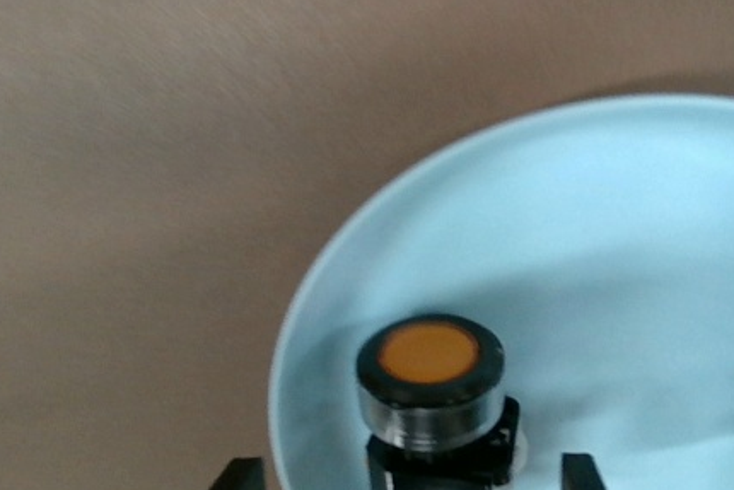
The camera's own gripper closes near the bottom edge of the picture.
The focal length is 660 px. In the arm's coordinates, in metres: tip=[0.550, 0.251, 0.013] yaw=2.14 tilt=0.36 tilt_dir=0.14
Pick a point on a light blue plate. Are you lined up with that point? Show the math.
Light blue plate: at (675, 258)
Where the gripper would land: (416, 482)
Error right in the image ≈ 0.060 m
Error up in the image ≈ 0.054 m
Image right, in the arm's axes = (cos(yaw), sin(yaw)) = (cos(2.14), sin(2.14)) = (-0.539, 0.842)
Image up, in the arm's axes = (-sin(yaw), cos(yaw)) = (-0.842, -0.539)
Move = error right · image right + error up · image up = 0.060 · (-0.539, 0.842) + 0.054 · (-0.842, -0.539) = (-0.078, 0.021) m
New position = tip + move = (0.550, 0.251) + (-0.078, 0.021) = (0.472, 0.272) m
Distance to move = √((-0.078)² + 0.021²) = 0.081 m
Lined up (within 0.02 m)? 0.081 ≥ 0.02, so no
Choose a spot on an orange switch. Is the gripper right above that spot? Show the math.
Orange switch: at (431, 444)
Where the gripper would land: (416, 482)
Error right in the image ≈ 0.007 m
Error up in the image ≈ 0.023 m
Image right, in the arm's axes = (cos(yaw), sin(yaw)) = (cos(2.14), sin(2.14)) = (-0.539, 0.842)
Image up, in the arm's axes = (-sin(yaw), cos(yaw)) = (-0.842, -0.539)
Move = error right · image right + error up · image up = 0.007 · (-0.539, 0.842) + 0.023 · (-0.842, -0.539) = (-0.023, -0.007) m
New position = tip + move = (0.550, 0.251) + (-0.023, -0.007) = (0.527, 0.244) m
Distance to move = √((-0.023)² + (-0.007)²) = 0.024 m
Lined up (within 0.02 m)? 0.024 ≥ 0.02, so no
